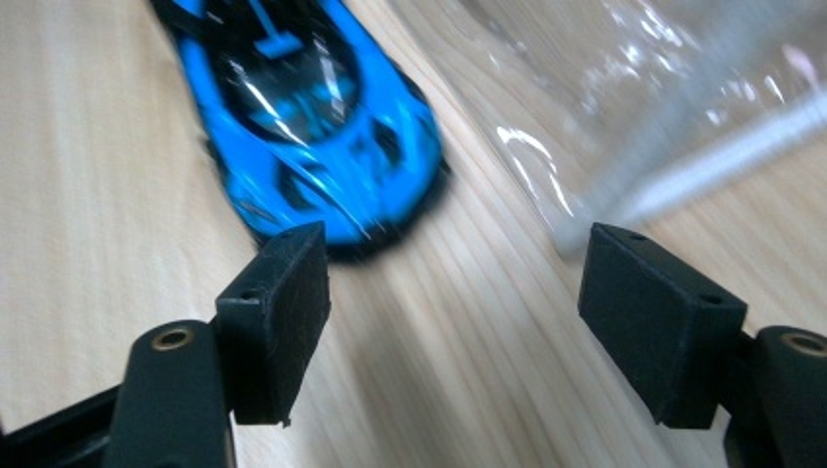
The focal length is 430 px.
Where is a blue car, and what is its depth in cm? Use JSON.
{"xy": [320, 125], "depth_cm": 12.7}
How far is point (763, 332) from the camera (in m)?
0.06
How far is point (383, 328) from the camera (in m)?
0.12
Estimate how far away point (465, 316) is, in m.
0.12
